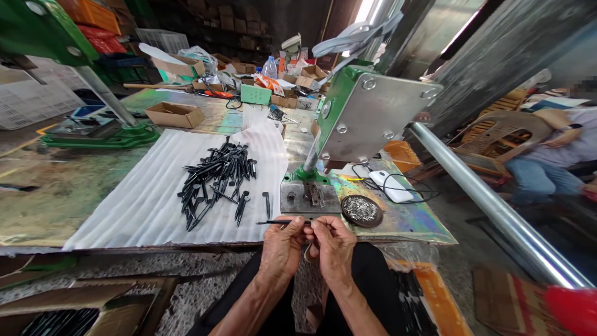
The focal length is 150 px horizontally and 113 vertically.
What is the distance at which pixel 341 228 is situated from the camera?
239mm

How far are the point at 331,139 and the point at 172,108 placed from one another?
72.6cm

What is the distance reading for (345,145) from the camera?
195 millimetres

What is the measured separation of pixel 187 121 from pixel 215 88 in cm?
48.2

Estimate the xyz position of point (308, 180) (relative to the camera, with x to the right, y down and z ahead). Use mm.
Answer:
(28, 50, 444)

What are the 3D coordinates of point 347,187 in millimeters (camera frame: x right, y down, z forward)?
(160, 86, 499)

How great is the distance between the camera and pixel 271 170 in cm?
48.4

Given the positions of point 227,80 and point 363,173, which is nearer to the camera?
point 363,173

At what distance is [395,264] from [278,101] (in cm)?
117.2

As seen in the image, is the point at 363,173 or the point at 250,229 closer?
the point at 250,229

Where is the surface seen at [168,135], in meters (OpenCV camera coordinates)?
(-0.447, -0.148, 0.506)

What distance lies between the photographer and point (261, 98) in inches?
33.55

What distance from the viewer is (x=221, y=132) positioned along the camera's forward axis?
606mm

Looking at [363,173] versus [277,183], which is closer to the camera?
[277,183]

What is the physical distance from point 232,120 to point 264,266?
0.725 m

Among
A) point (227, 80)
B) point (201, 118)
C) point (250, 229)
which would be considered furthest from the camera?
point (227, 80)

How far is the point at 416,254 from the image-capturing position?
2.174 ft

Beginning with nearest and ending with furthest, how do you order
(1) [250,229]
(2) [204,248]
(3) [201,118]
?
(1) [250,229] → (2) [204,248] → (3) [201,118]

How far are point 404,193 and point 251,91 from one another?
3.049ft

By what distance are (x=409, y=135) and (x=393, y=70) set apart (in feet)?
5.550

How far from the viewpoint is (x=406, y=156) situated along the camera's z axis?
1.345 metres

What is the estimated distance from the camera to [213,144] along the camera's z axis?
543mm

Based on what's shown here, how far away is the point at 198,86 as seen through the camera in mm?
841
